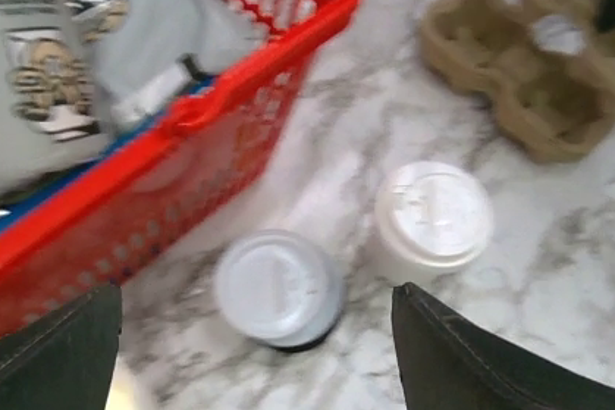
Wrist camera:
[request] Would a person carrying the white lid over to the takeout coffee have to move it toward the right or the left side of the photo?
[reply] right
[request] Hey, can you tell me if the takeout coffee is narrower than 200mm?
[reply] Yes.
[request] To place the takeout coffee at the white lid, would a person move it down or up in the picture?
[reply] down
